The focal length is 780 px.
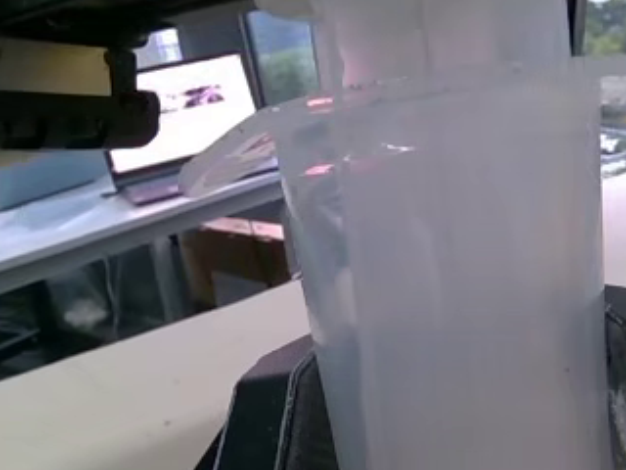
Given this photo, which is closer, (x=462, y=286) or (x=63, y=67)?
(x=462, y=286)

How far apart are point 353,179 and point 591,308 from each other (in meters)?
0.028

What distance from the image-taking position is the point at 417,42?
7.5 cm

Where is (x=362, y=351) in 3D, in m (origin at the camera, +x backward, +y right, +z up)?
(-0.076, 0.005, -0.012)

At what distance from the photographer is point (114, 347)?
1.776 feet

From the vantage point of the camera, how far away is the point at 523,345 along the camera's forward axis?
0.073m

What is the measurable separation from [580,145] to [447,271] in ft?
0.059

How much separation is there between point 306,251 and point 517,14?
0.101 ft

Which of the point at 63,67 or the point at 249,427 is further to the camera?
the point at 63,67

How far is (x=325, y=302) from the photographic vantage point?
78mm

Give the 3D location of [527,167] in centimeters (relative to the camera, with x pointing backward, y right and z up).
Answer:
(-7.2, 2.0, 0.6)

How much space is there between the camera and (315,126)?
0.075 m

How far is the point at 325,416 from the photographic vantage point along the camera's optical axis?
83 mm

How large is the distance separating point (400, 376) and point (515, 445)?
14mm

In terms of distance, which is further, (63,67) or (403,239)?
(63,67)

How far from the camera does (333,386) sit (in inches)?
3.14

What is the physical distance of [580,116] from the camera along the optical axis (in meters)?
0.073

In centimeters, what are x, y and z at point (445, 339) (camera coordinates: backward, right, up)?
(-7.3, 1.3, -1.0)

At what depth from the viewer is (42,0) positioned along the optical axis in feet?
0.322

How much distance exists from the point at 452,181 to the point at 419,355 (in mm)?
17
